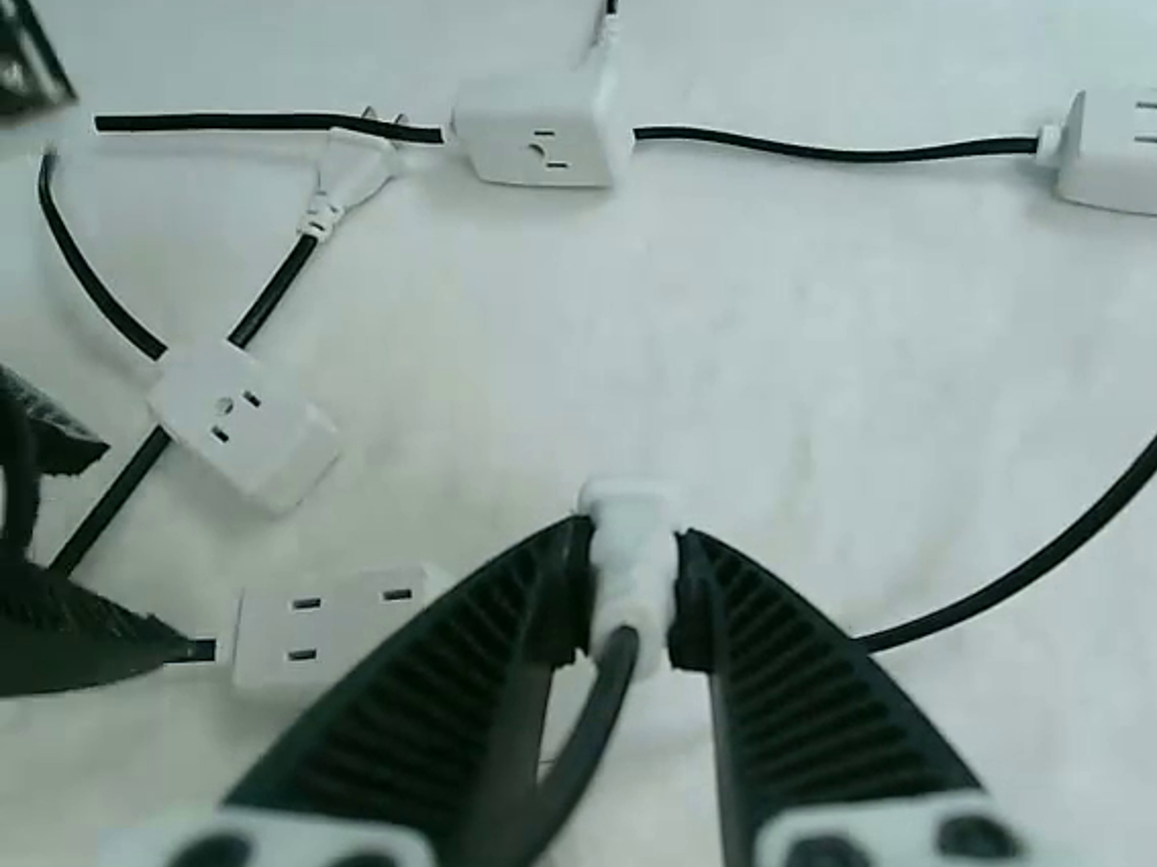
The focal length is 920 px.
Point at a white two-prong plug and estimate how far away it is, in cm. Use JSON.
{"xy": [627, 539], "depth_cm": 12.9}
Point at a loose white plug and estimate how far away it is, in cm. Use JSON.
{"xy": [347, 178], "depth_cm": 29.7}
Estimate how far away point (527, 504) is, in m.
0.242
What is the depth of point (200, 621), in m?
0.241
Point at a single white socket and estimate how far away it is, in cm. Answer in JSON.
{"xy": [541, 147], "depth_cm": 27.2}
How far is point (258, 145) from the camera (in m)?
0.316
